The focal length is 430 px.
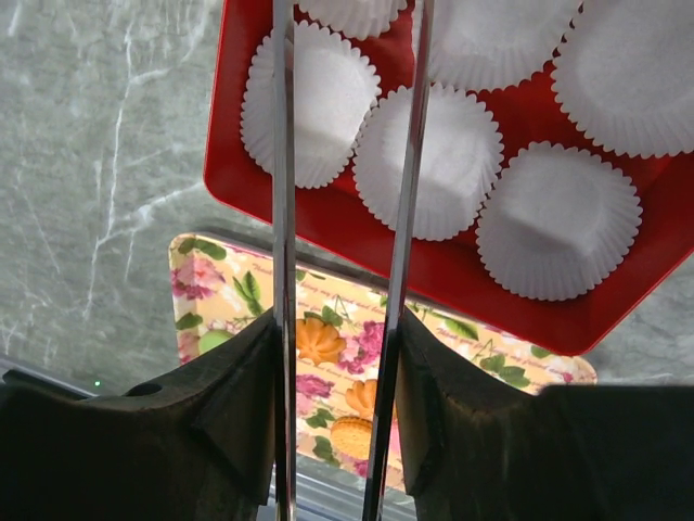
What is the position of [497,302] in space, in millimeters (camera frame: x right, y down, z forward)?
(71, 22, 214)

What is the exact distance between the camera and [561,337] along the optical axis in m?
0.204

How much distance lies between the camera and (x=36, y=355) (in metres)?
0.469

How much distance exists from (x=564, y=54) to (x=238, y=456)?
179mm

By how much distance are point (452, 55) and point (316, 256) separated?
152mm

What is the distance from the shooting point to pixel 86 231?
1.107 feet

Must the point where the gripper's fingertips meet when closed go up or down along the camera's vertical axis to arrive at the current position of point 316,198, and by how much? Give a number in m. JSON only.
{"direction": "up", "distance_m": 0.051}

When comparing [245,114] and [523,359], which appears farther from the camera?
[523,359]

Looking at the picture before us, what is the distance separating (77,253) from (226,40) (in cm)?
27.4

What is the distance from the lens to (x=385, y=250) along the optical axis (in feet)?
0.711

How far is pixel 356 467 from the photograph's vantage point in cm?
39.1

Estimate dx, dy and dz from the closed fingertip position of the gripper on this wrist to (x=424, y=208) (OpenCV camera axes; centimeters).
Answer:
(4.4, -4.6, 9.0)

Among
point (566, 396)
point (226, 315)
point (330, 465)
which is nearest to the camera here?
point (566, 396)

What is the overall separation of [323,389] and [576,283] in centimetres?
21.5

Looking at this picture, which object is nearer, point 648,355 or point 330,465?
point 648,355

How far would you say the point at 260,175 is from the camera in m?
0.234

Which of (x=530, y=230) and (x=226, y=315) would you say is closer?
(x=530, y=230)

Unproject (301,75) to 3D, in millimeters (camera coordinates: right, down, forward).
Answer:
(-27, -93, 217)

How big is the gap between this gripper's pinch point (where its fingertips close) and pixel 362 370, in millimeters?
190

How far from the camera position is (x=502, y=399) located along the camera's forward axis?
0.067 m

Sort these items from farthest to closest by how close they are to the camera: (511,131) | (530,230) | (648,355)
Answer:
(648,355) > (530,230) > (511,131)

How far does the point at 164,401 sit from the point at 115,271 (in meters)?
0.337

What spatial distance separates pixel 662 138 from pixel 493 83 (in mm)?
71

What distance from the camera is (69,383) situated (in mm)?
482

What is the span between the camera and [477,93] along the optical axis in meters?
0.204

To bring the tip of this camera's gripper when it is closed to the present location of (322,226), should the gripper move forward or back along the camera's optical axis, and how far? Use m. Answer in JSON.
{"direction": "forward", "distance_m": 0.066}

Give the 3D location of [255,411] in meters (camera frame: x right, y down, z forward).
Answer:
(-0.023, 0.035, 0.097)
